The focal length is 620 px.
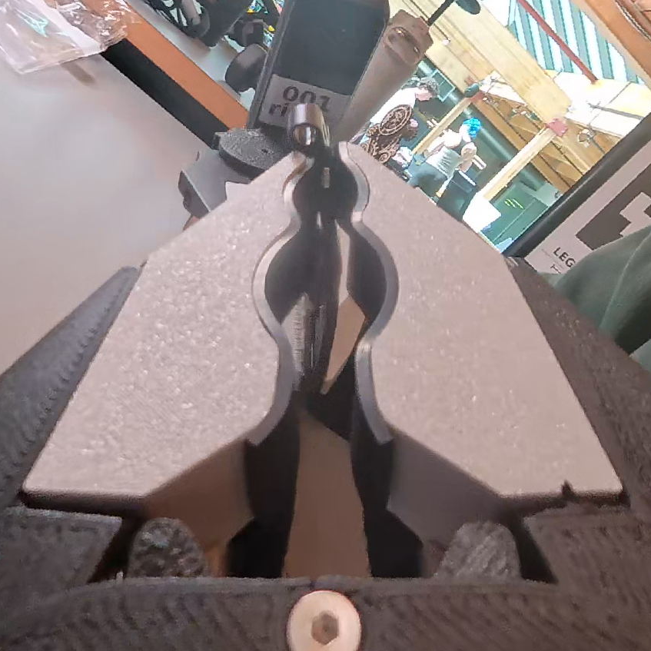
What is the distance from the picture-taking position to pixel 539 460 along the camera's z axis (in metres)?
0.072

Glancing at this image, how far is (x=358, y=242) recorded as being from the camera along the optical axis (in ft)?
0.337

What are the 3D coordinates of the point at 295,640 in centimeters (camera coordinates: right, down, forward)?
(-0.2, 2.4, 5.7)

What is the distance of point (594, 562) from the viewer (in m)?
0.064

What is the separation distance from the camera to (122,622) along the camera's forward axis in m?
0.056

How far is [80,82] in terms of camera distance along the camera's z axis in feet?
1.755

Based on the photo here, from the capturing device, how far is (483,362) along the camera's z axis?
0.082 metres

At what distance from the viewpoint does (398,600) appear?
5.8cm

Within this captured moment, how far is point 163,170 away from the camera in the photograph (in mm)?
536

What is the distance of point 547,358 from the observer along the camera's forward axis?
0.271 feet
